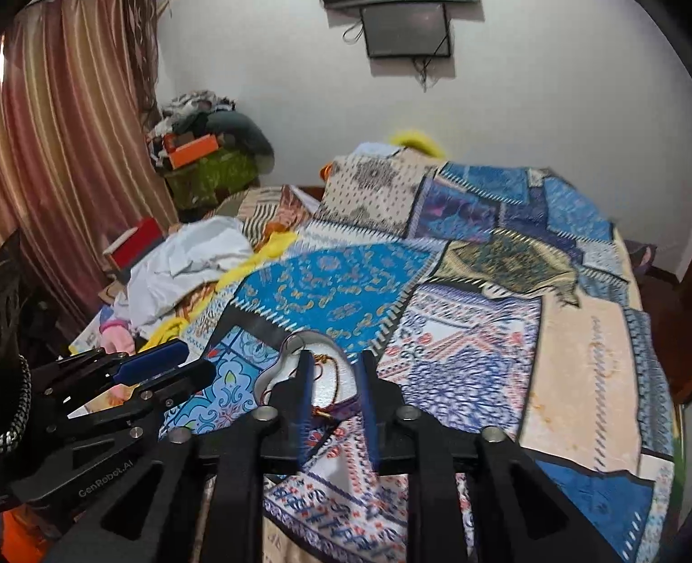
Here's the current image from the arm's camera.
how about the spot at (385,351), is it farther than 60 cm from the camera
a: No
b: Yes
a: No
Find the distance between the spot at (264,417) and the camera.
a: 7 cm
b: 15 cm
a: 7 cm
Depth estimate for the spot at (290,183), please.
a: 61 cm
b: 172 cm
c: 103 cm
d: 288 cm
b: 172 cm
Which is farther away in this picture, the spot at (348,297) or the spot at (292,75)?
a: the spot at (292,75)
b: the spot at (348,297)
a: the spot at (292,75)
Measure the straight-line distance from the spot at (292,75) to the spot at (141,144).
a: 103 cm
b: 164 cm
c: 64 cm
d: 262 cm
a: 103 cm
